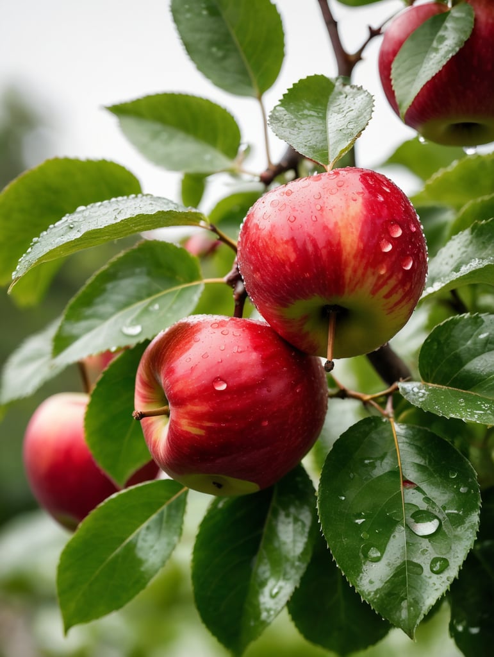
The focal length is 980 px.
the green leaf at (397, 516) camera depth = 37.3 cm.
Distance (the apple cluster at (307, 315), the red and yellow apple at (228, 403)) = 4.5 cm.
the red and yellow apple at (228, 403) camera distance = 37.6 cm.
